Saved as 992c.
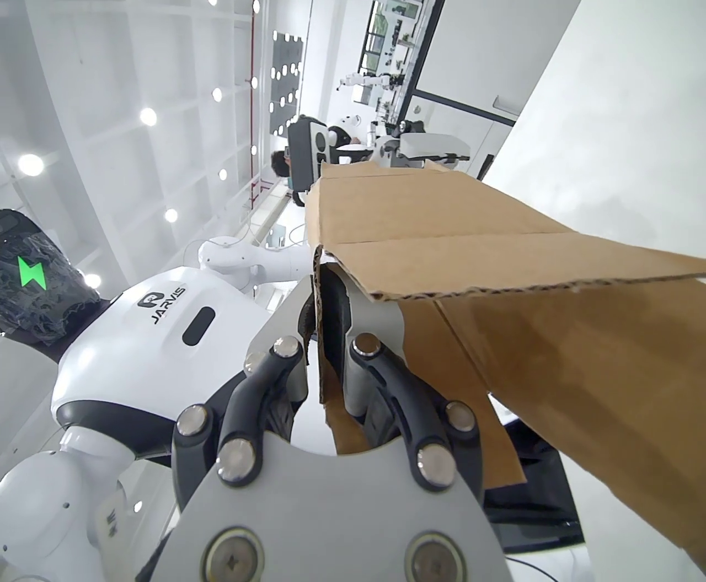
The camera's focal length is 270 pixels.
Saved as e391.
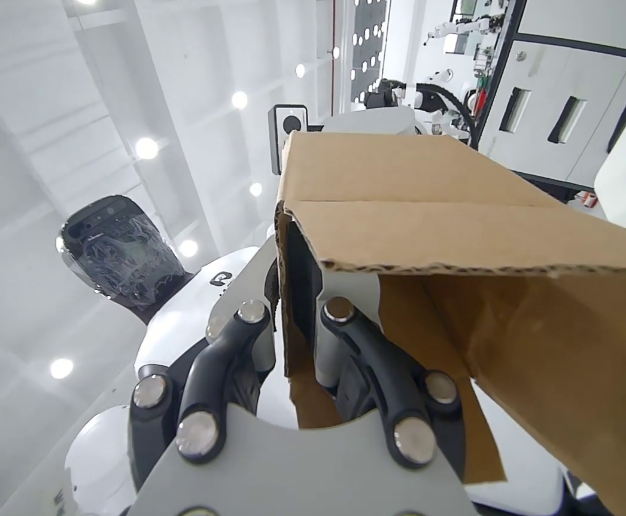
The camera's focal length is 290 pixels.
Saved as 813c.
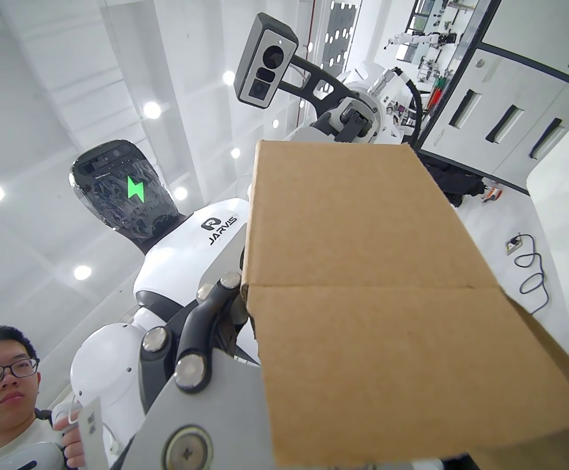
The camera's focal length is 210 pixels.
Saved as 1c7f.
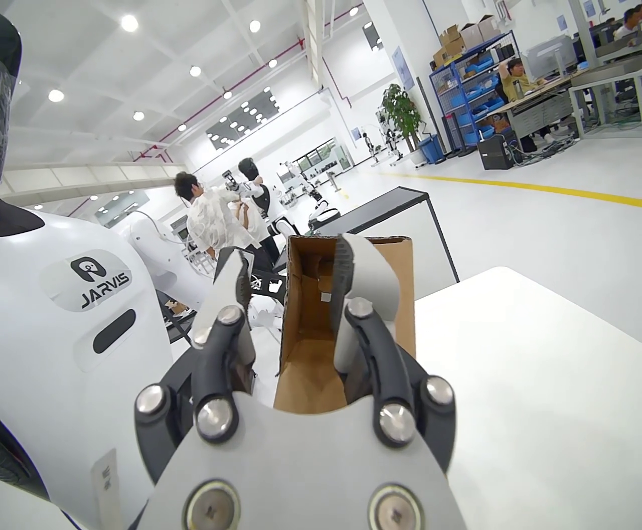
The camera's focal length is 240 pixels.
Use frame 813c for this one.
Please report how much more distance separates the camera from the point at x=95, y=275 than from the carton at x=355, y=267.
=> Around 3461 mm.
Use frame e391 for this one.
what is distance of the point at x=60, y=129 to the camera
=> Around 2804 mm.
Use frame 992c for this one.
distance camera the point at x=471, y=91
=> Around 770 mm.
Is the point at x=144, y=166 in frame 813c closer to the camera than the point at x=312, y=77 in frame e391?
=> Yes.
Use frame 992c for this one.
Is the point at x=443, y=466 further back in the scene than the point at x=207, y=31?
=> No.
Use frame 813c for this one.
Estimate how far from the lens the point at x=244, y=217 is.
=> Around 403 mm.
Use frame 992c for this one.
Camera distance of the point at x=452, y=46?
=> Around 705 mm.
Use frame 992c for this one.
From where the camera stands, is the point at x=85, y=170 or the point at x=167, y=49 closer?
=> The point at x=85, y=170.
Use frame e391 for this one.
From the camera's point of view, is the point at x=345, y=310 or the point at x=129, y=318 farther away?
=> The point at x=129, y=318.
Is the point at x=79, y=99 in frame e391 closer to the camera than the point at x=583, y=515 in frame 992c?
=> No.
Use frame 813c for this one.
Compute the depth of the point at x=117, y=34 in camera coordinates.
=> Around 2605 mm.
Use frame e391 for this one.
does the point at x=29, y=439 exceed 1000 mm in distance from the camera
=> Yes.
